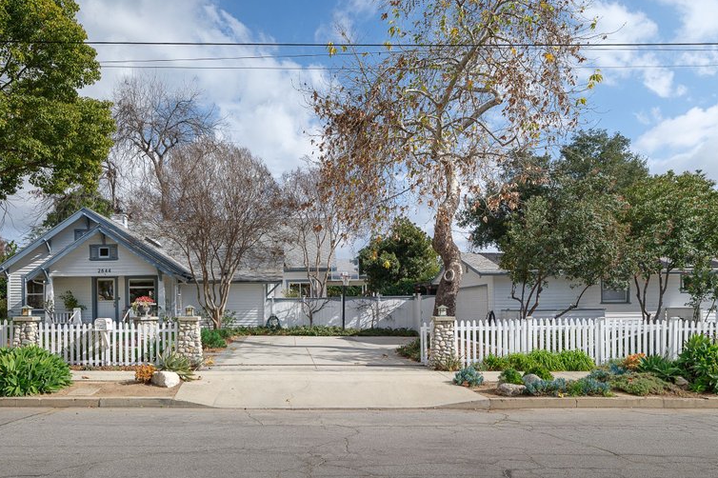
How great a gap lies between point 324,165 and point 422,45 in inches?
162

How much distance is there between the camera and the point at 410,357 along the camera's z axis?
60.2 feet

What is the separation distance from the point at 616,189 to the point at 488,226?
7012 mm

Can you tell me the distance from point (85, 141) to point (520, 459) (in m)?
11.9

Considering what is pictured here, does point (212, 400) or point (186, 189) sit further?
point (186, 189)

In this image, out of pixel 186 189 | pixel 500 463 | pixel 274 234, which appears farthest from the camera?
pixel 274 234

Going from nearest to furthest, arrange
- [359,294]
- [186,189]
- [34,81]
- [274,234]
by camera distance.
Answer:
[34,81] → [186,189] → [274,234] → [359,294]

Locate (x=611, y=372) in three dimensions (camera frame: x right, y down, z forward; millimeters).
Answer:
(5064, 2684, 14166)

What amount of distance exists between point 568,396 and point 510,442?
4.23 meters

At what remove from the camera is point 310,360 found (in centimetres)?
1776

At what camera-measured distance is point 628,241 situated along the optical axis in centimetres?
2201

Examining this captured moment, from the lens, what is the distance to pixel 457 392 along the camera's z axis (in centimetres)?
1311

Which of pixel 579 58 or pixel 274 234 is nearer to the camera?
pixel 579 58

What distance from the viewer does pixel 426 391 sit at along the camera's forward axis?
43.4 ft

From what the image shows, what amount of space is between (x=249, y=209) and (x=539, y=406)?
47.7 feet

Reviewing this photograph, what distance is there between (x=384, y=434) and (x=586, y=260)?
1316cm

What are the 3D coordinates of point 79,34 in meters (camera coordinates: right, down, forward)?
(-6.23, -4.56, 14.84)

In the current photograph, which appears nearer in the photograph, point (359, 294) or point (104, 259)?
point (104, 259)

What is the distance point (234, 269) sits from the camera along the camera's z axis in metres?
25.6

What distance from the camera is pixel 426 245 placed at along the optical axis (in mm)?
38120

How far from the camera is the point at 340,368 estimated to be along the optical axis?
53.3ft

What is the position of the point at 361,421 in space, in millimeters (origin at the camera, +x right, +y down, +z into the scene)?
(27, 2774, 10513)

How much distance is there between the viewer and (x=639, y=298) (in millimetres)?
23787
